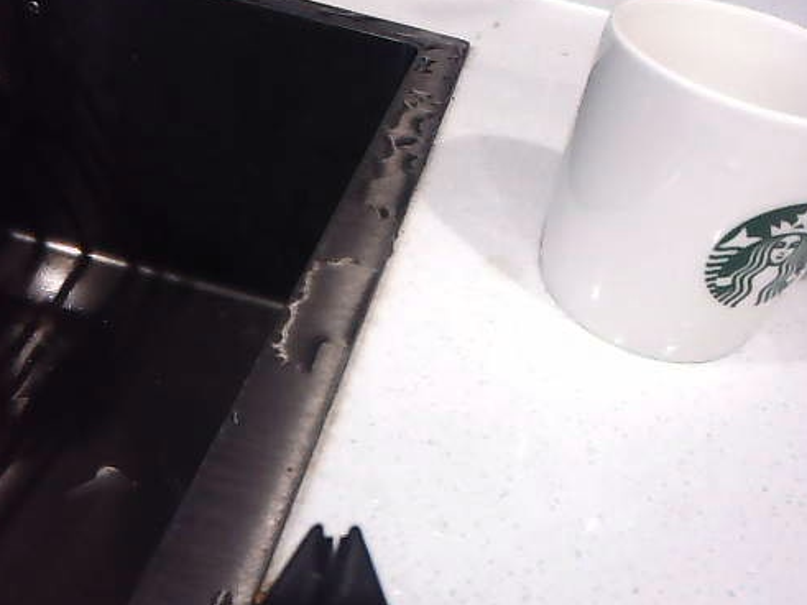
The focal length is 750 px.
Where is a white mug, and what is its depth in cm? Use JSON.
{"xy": [738, 143], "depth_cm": 19.1}
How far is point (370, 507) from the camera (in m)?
0.186
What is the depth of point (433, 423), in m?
0.210
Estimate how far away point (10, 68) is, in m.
0.440
